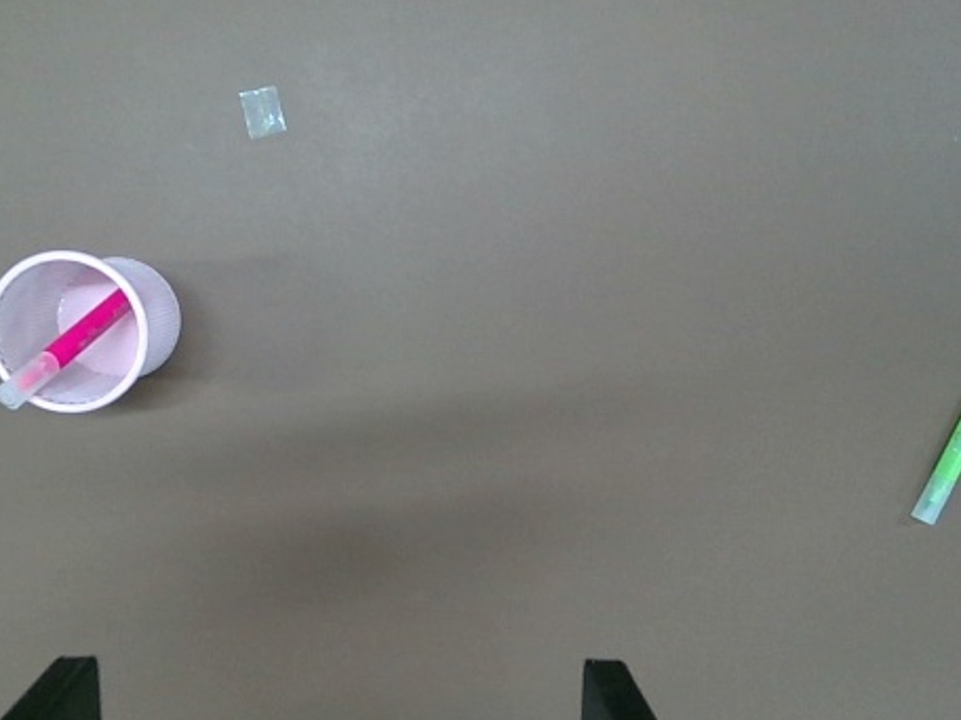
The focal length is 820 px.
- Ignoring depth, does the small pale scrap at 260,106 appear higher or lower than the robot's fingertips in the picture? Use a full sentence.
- The small pale scrap at 260,106 is higher in the picture.
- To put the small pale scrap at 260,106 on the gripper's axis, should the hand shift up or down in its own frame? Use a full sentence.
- In the gripper's frame, pointing straight at the small pale scrap at 260,106 requires the gripper to move up.
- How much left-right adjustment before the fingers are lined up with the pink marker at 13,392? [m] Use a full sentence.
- To be in line with the pink marker at 13,392, the fingertips should slide 0.202 m left.
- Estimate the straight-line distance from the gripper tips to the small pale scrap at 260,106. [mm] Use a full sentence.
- Measured at the fingertips, my distance to the small pale scrap at 260,106 is 438 mm.
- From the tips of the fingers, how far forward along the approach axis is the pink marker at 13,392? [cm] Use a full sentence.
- The forward offset of the pink marker at 13,392 from the gripper's fingertips along the gripper's pointing direction is 28.8 cm.
